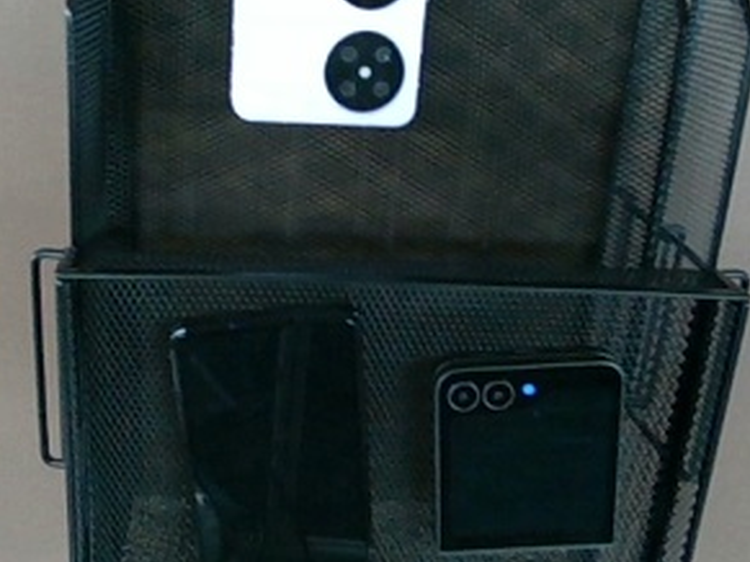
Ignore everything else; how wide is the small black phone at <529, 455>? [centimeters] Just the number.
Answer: 7.0
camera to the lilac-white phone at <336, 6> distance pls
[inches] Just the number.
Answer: 15.0
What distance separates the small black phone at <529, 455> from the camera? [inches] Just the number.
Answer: 15.2
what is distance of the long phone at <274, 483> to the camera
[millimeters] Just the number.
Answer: 390
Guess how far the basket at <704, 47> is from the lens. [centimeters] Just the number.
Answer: 39.7
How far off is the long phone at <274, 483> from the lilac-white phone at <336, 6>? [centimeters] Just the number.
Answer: 18.6
